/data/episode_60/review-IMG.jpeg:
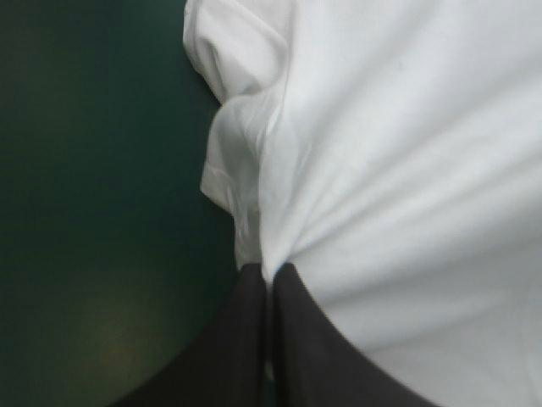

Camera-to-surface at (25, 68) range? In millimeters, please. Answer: 295 mm
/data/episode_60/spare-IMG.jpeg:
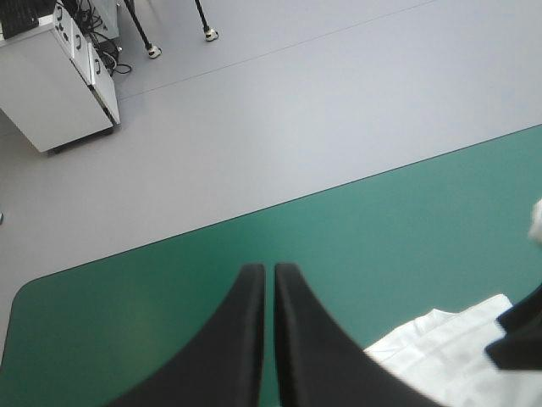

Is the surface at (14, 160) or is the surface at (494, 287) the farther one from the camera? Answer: The surface at (14, 160)
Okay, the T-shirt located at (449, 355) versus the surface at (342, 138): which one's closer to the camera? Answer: The T-shirt located at (449, 355)
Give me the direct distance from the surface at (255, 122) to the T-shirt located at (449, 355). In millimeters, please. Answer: 1631 mm
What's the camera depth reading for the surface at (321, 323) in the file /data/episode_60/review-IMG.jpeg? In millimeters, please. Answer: 85 mm
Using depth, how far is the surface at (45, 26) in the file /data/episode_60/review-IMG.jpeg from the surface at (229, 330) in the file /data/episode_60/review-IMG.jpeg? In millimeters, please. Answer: 298 mm
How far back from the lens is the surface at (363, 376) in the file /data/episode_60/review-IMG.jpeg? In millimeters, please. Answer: 66 mm
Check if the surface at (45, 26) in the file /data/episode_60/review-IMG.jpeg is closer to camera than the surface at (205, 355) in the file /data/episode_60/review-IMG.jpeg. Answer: No
